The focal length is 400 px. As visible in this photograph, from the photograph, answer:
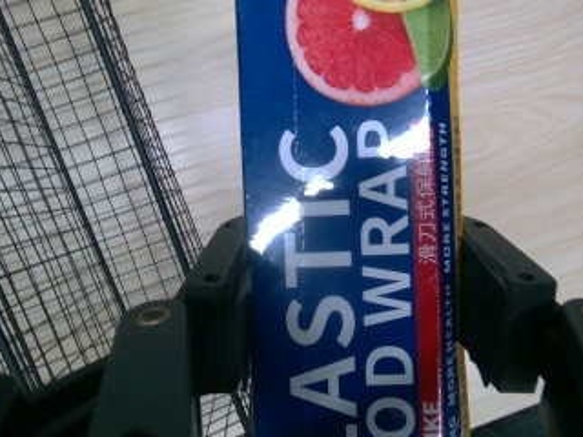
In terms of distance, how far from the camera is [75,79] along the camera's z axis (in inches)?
11.31

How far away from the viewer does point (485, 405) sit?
13.25 inches

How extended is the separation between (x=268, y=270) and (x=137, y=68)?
0.850 feet

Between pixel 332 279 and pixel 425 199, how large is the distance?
0.025m

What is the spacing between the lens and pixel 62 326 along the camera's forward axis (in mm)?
301

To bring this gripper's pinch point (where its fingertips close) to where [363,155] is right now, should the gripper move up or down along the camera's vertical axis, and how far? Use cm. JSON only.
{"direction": "up", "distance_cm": 2.0}

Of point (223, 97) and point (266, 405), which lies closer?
point (266, 405)

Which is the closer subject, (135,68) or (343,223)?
(343,223)

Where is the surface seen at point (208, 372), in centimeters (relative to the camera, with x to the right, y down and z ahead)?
(-1.6, 2.9, 7.5)

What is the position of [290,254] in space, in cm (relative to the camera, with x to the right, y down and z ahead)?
(0.0, 0.7, 8.4)

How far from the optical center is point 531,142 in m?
0.318

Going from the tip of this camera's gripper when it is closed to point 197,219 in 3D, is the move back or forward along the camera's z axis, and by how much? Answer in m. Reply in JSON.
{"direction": "forward", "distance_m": 0.189}

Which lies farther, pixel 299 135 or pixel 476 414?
pixel 476 414

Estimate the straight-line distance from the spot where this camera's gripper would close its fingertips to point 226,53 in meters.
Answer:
0.230

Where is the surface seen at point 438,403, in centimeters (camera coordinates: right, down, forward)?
(3.0, 3.8, 8.0)

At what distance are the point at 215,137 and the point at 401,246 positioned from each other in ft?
0.789

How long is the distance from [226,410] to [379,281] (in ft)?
0.931

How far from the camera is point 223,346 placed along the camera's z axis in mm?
73

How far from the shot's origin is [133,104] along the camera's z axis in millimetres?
291

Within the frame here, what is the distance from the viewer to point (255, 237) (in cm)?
8.5

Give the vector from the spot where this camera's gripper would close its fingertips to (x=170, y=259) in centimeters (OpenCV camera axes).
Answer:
(-10.6, 2.3, 19.1)

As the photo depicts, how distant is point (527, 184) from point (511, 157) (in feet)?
0.091

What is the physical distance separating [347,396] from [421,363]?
0.67 inches

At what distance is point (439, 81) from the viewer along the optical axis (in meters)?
0.078

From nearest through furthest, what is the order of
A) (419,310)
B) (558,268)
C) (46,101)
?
(419,310) < (46,101) < (558,268)

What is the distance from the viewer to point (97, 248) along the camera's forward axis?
0.299 metres

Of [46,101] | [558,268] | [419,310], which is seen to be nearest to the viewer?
[419,310]
